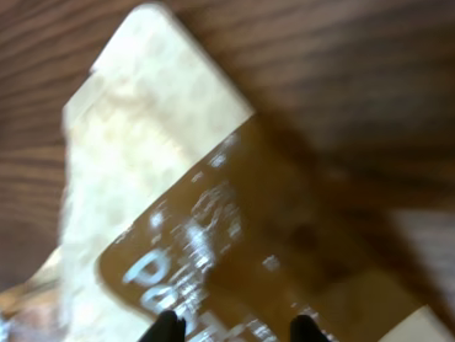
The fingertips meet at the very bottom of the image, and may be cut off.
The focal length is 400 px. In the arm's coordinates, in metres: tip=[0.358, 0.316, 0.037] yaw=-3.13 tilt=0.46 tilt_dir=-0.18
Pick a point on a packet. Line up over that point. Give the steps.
Packet: at (199, 236)
Spot straight below the gripper: (272, 299)
Error right in the picture ~ -0.021 m
Error up in the picture ~ 0.016 m
Picture right, in the arm's axes = (cos(yaw), sin(yaw)) = (cos(-3.13), sin(-3.13)) = (-1.000, -0.012)
Picture up, in the arm's axes = (-sin(yaw), cos(yaw)) = (0.012, -1.000)
Move = error right * picture right + error up * picture up = -0.021 * (-1.000, -0.012) + 0.016 * (0.012, -1.000) = (0.021, -0.016) m
Target = tip + move = (0.358, 0.316) + (0.021, -0.016) = (0.379, 0.300) m
Length of the move = sqrt(0.021**2 + (-0.016)**2) = 0.026 m
Lined up to begin with (within 0.02 m)? 0.026 >= 0.02, so no
